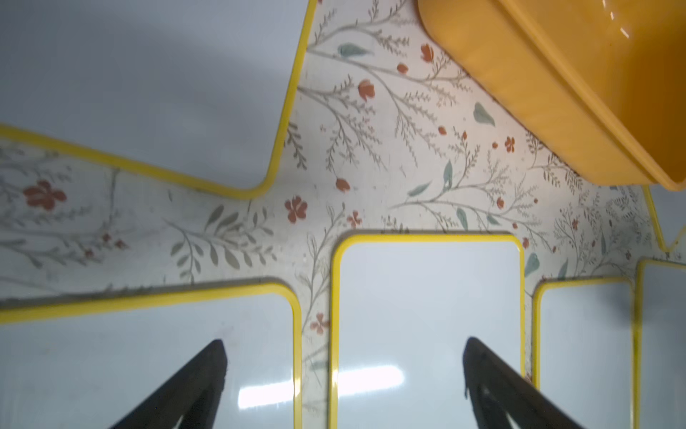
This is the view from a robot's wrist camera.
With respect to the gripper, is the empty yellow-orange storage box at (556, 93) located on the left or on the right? Aligning the TCP with the empty yellow-orange storage box at (556, 93) requires a shift to the right.
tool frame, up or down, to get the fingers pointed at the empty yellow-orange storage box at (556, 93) In gripper coordinates, the vertical direction toward the empty yellow-orange storage box at (556, 93) is up.
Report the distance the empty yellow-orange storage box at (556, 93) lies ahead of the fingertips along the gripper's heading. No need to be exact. In the pointing direction, the distance still to close between the jaws and the empty yellow-orange storage box at (556, 93) is 0.16 m.
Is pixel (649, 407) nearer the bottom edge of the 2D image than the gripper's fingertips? Yes.
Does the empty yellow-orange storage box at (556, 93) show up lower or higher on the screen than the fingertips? The empty yellow-orange storage box at (556, 93) is higher in the picture.
